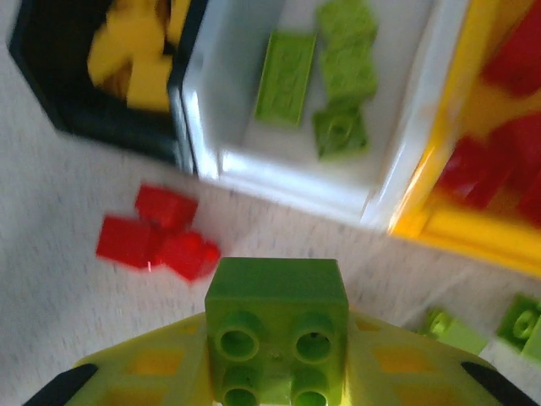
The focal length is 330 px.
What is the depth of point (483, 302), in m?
0.20
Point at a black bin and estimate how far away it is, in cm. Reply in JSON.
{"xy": [53, 31], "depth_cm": 21.0}
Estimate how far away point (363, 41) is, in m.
0.21
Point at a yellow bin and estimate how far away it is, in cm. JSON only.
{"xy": [494, 234], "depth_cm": 16.7}
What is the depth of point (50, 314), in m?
0.27
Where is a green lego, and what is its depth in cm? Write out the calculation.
Location: (276, 312)
Endpoints: (208, 331), (347, 331)
Size in the image = 347 − 208 = 139 px
True size ≈ 3.2 cm
Distance from the camera = focal length × true size / size in the image = 330 × 3.2 / 139 = 7.6 cm
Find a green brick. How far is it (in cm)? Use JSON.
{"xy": [519, 330], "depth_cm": 18.4}
